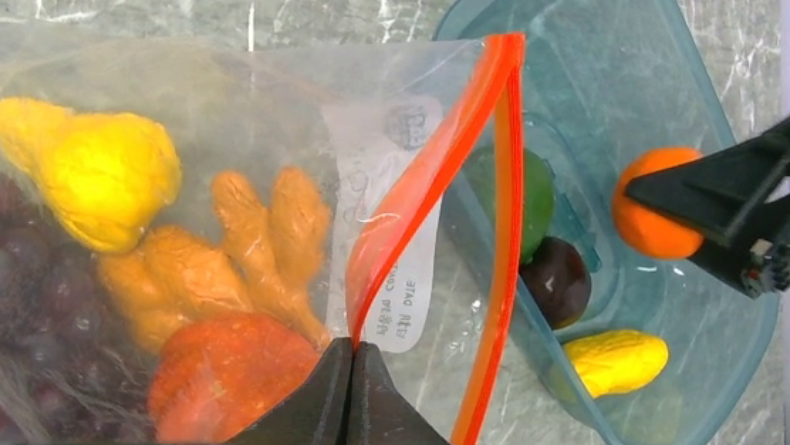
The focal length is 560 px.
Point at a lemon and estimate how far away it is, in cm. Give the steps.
Location: (614, 361)
Opposite edges: (612, 330), (625, 392)
Span in the image = sqrt((625 - 612)^2 + (392 - 330)^2) = 63 px
Actual span: about 4.9 cm
Depth = focal length * actual span / span in the image = 560 * 4.9 / 63 = 43.6 cm
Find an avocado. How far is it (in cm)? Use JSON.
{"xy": [536, 199], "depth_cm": 36.1}
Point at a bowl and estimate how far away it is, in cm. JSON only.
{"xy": [667, 29], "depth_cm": 52.0}
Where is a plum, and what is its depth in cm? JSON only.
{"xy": [556, 280], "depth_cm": 37.3}
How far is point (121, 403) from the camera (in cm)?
25.2
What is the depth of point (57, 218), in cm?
24.7
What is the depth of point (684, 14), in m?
0.530
